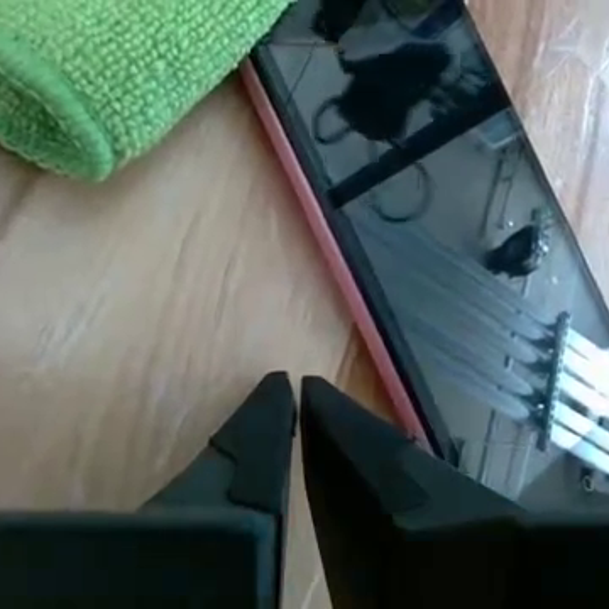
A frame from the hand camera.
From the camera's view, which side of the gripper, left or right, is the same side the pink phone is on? right
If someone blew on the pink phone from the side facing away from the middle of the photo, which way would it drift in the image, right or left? left
